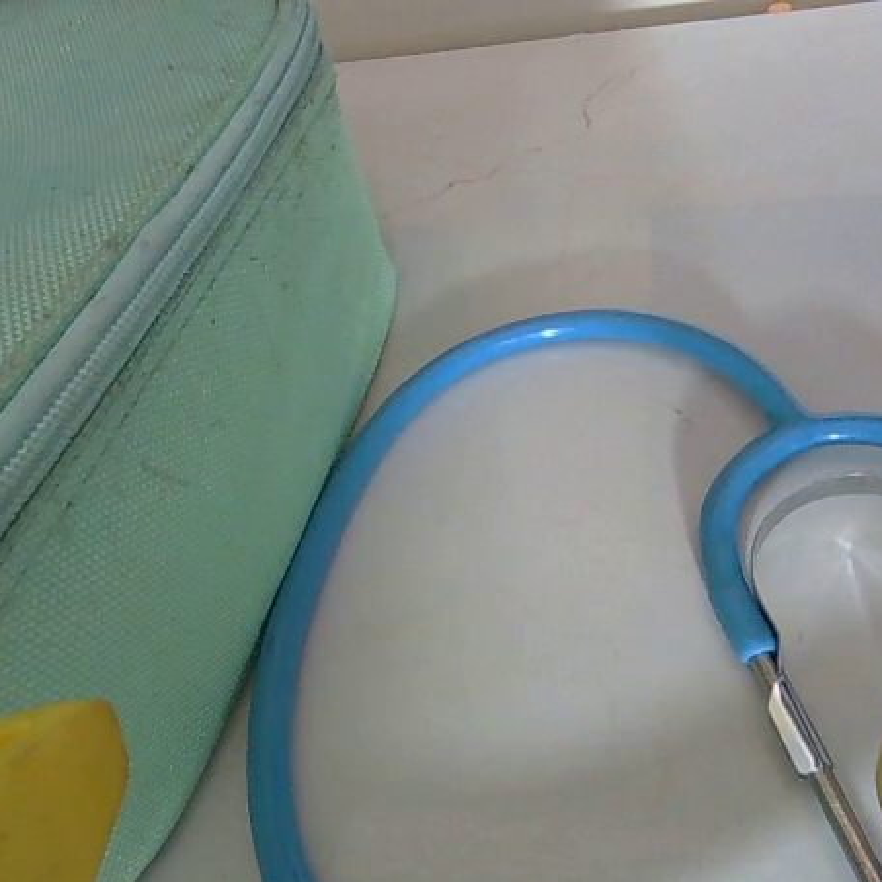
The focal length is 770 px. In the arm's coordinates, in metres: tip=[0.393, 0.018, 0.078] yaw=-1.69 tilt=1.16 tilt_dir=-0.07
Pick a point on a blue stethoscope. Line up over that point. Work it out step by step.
Blue stethoscope: at (504, 342)
Going straight down, the gripper lands at: (544, 867)
Error right in the picture ≈ -0.006 m
Error up in the picture ≈ 0.141 m
Picture right, in the arm's axes = (cos(yaw), sin(yaw)) = (cos(-1.69), sin(-1.69)) = (-0.119, -0.993)
Picture up, in the arm's axes = (-sin(yaw), cos(yaw)) = (0.993, -0.119)
Move = error right × picture right + error up × picture up = -0.006 × (-0.119, -0.993) + 0.141 × (0.993, -0.119) = (0.141, -0.011) m
Target = tip + move = (0.393, 0.018) + (0.141, -0.011) = (0.534, 0.007) m
Distance to move = √(0.141² + (-0.011)²) = 0.141 m
Already lined up (within 0.02 m)? 0.141 ≥ 0.02, so no
